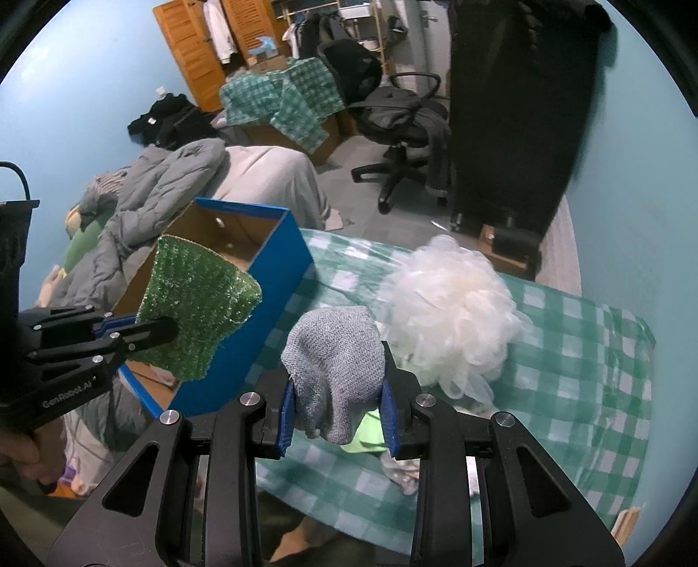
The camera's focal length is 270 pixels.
The grey knit cloth located at (335, 370) sits 95 mm from the camera.
The distance between the lens and the grey padded jacket located at (161, 183) is 936 mm.
A string stretched from the black office chair located at (392, 122) to the grey knit cloth located at (335, 370) would measure 1163 mm.
The range from the camera to the black office chair located at (392, 122) is 985 mm.
The camera depth at pixel (337, 509) is 226 mm.
Relative to the camera, pixel (506, 241) sits at a depth of 952 mm.
Pixel (490, 210) lies at roughly 1006 mm from the camera.
Along the camera's viewing axis, pixel (355, 370) is 93 mm out.
